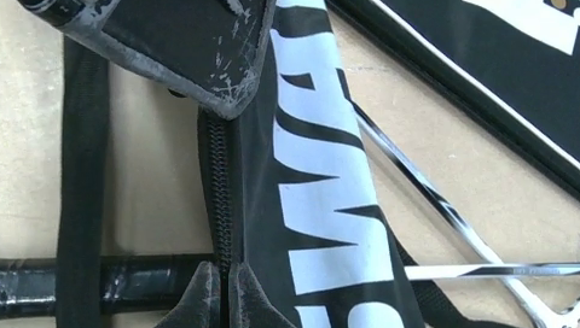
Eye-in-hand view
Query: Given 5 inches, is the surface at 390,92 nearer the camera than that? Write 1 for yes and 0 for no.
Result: 0
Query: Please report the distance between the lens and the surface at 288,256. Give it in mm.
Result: 197 millimeters.
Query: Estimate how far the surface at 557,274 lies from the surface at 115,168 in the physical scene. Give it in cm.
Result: 23.8 centimeters.
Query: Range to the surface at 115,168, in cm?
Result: 24.2 centimeters.
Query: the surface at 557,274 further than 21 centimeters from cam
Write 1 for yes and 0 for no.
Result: 1
